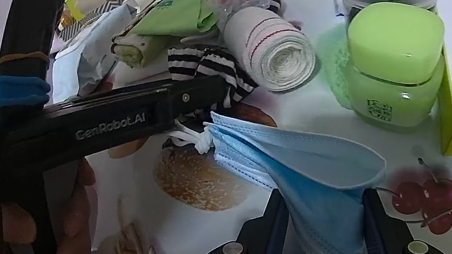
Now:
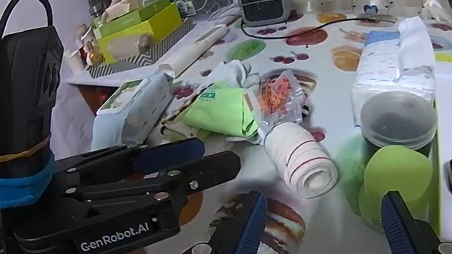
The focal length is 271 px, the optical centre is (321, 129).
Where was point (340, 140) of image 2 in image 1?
[319, 31]
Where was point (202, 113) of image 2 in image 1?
[156, 20]
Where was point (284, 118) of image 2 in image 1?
[247, 4]
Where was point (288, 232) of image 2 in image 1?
hidden
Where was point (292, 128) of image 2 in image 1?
[255, 10]
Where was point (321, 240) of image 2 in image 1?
hidden
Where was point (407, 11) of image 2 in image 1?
out of view
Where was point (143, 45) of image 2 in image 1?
out of view
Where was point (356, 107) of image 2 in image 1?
out of view
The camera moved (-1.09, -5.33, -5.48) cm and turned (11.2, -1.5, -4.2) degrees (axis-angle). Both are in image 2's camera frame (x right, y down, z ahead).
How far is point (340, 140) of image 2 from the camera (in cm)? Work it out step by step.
Match in image 1: (319, 31)
Lens distortion: too large to triangulate
Depth ≈ 29.7 cm
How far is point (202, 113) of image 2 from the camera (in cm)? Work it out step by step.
Match in image 1: (156, 20)
Lens distortion: too large to triangulate
Depth ≈ 27.8 cm
